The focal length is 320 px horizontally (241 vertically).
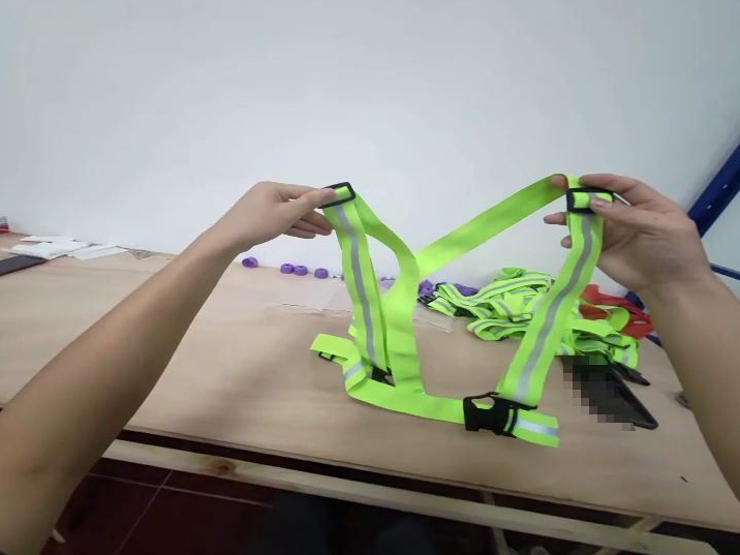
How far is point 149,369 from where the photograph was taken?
23.9 centimetres

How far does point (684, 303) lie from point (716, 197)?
0.801 m

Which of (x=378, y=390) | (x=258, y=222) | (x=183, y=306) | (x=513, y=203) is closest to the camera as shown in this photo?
(x=183, y=306)

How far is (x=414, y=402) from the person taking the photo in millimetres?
465

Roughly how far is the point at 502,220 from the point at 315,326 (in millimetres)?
461

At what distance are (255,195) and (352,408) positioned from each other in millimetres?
385

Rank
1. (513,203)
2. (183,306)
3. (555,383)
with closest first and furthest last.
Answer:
(183,306)
(513,203)
(555,383)

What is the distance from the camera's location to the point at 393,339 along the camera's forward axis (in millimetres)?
411

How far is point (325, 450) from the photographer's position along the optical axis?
1.329 ft

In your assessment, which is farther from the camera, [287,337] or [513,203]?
[287,337]

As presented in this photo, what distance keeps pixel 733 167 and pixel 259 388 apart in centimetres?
111.9

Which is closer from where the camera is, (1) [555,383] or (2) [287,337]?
(2) [287,337]

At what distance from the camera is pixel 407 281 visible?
1.292ft

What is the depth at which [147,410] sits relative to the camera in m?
0.385

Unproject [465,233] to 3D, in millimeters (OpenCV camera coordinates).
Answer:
(103, -65, 359)

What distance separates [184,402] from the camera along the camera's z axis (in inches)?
15.95

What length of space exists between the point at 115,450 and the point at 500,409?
55.0 cm

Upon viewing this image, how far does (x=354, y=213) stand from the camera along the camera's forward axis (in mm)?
342

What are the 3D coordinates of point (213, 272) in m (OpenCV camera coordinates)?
(-0.136, -0.006, 0.265)

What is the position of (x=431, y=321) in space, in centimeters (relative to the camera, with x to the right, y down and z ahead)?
(13.3, 12.7, 74.8)

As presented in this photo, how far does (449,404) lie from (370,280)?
0.886 feet

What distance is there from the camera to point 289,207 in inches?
11.66

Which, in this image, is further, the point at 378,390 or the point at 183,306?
the point at 378,390
